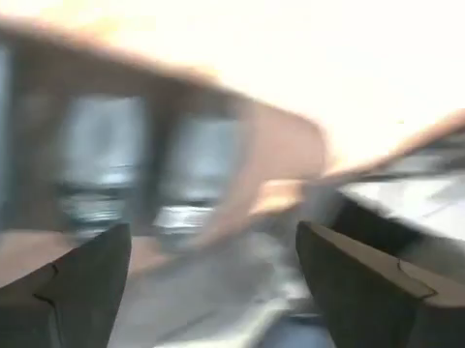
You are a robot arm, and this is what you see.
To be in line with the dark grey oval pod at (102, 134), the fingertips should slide 0.062 m to the left.
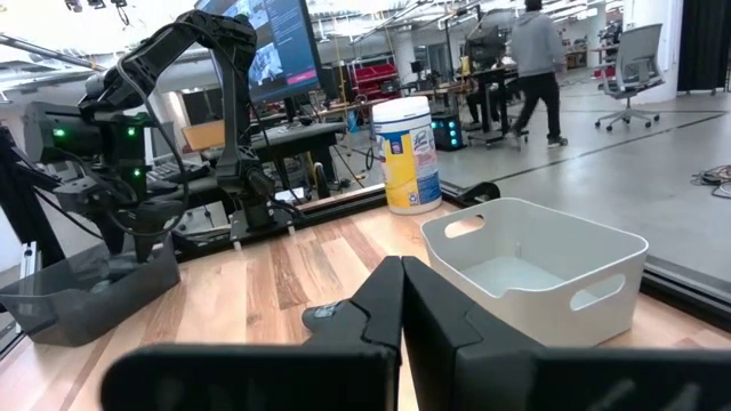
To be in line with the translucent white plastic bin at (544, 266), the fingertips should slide 0.201 m to the right.
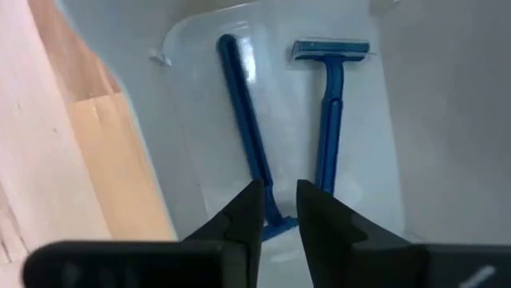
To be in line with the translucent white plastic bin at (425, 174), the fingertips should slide 0.087 m to the right.
